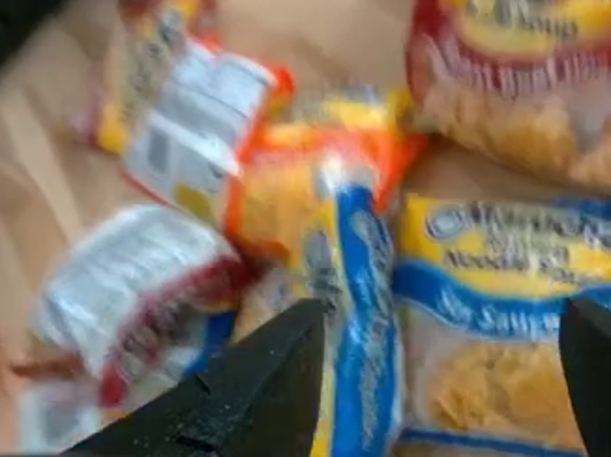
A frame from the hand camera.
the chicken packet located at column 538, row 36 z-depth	245 mm.
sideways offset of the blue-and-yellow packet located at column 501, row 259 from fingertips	30 mm to the right.
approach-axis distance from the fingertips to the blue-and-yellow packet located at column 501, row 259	128 mm.
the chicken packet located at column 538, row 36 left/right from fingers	46 mm to the right.
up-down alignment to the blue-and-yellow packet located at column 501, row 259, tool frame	40 mm down.
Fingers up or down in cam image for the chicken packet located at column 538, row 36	Up.
